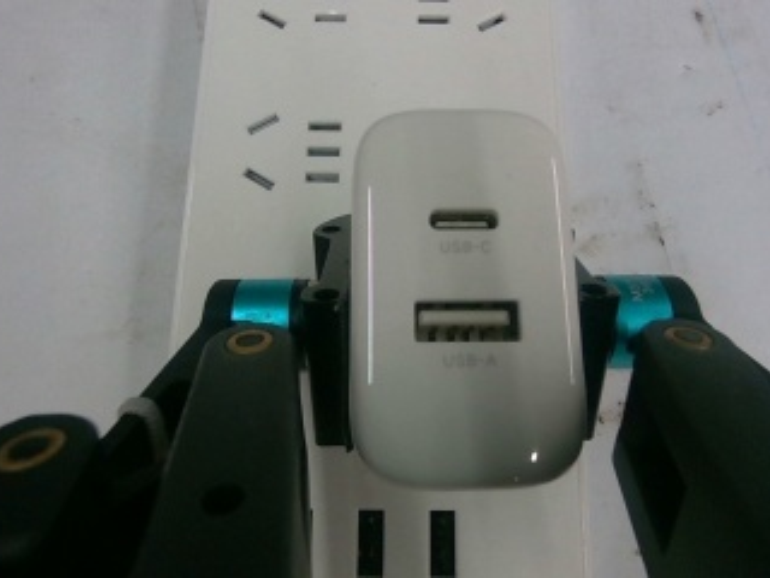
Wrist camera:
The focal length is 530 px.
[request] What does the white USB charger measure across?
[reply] roughly 3.4 cm
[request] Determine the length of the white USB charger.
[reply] roughly 5.8 cm
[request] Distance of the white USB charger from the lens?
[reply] roughly 7.8 cm
